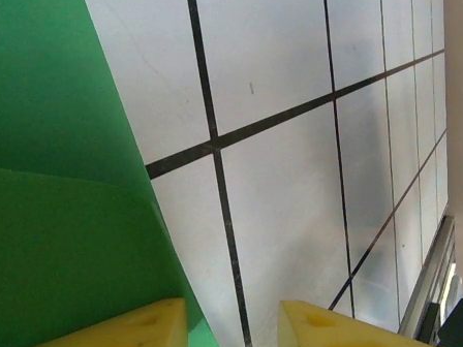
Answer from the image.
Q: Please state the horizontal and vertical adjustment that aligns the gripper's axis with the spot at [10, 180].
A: 36 millimeters left and 42 millimeters up
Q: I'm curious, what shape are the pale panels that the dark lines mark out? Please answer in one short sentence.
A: They are four-sided, like rectangles.
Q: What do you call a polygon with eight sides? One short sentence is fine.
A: A polygon with eight sides is called an octagon.
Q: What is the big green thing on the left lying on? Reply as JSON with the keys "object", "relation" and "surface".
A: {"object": "green thing", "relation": "on", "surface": "white tiled surface"}
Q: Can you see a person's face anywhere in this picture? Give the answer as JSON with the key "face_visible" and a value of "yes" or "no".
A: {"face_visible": "no"}
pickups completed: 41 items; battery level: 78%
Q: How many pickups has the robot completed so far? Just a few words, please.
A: 41 items
